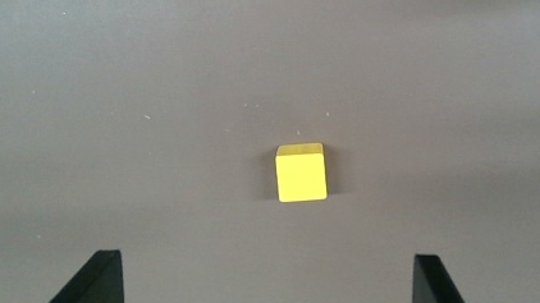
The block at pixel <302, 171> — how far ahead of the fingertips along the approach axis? About 33.4 cm along the axis.
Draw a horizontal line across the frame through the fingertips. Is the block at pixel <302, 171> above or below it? The block at pixel <302, 171> appears above the fingertips in the frame.
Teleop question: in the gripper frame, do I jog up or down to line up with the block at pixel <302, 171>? Shift down.
